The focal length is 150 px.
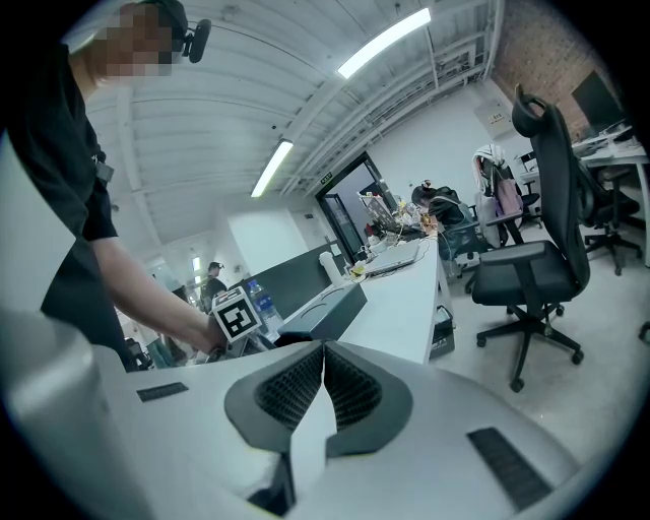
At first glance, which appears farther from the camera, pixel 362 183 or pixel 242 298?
pixel 362 183

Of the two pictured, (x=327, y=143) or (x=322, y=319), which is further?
(x=327, y=143)

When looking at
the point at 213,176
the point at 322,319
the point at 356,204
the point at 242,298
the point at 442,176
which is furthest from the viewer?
the point at 356,204

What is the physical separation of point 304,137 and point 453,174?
2828mm

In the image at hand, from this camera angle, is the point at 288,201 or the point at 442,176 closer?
the point at 442,176

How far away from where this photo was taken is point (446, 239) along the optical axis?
1144mm

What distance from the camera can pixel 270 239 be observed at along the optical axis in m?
2.88

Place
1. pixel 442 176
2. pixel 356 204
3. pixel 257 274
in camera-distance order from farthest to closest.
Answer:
pixel 356 204 → pixel 442 176 → pixel 257 274

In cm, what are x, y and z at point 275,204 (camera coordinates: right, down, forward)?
(-110.2, -130.8, 319.9)

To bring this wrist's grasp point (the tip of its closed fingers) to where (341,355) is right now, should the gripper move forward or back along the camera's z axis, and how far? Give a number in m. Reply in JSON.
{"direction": "back", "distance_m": 0.023}

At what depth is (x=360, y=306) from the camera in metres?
0.43

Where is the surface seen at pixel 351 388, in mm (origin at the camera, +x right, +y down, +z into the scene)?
(15, 72, 74)

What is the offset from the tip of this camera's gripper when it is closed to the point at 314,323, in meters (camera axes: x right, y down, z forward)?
(-0.018, 0.080, 0.221)

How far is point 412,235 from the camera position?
1.01 metres

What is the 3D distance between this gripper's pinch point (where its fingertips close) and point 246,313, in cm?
19.0

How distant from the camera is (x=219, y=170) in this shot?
1885 millimetres

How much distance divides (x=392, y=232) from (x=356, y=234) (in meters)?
3.20

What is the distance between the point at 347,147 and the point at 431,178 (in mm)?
1880

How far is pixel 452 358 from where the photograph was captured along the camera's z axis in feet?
2.35

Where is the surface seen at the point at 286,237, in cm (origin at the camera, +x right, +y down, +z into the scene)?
(-81.2, -55.6, 315.8)

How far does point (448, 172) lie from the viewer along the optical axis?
221.3 centimetres

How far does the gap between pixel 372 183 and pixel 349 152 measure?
913 millimetres

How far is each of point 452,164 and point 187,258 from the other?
5898mm

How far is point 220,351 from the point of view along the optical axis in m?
0.22

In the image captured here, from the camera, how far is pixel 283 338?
0.38 m

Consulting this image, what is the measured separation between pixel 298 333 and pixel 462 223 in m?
1.53

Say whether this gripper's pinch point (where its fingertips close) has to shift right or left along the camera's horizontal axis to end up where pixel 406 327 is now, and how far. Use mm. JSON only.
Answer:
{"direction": "right", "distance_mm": 163}
